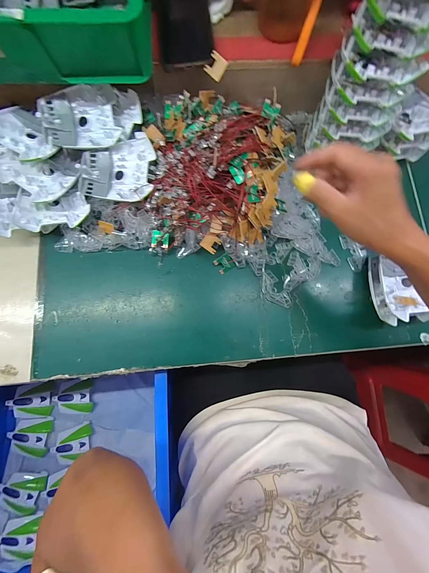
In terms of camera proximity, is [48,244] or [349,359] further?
[349,359]

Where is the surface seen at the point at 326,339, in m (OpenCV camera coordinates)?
(0.173, 0.082, 0.382)

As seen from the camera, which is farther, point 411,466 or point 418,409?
point 418,409

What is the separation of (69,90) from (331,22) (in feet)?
1.35

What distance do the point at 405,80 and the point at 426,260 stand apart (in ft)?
0.84

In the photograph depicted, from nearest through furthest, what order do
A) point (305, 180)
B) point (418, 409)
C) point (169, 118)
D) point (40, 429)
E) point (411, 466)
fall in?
point (305, 180)
point (169, 118)
point (40, 429)
point (411, 466)
point (418, 409)

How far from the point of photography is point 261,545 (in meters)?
0.22

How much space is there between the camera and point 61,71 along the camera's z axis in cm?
31.9

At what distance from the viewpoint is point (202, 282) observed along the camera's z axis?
390 mm

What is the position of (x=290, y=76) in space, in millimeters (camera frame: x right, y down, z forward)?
(118, -328, 386)

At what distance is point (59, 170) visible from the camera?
1.250ft

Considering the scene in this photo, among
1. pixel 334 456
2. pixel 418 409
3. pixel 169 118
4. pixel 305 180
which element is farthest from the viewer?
pixel 418 409

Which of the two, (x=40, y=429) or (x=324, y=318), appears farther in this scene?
(x=40, y=429)

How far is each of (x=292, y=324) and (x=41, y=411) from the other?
720mm

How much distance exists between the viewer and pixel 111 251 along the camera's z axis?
0.39 metres

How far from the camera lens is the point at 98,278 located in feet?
1.25

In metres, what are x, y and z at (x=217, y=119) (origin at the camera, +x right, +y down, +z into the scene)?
(0.004, -0.255, 0.377)

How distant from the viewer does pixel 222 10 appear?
36.7 centimetres

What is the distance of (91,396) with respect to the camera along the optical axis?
0.69 metres

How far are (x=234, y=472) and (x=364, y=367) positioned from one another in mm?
776

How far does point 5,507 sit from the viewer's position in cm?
63.2

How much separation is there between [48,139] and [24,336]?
0.928 feet

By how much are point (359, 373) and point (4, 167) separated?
1128 mm
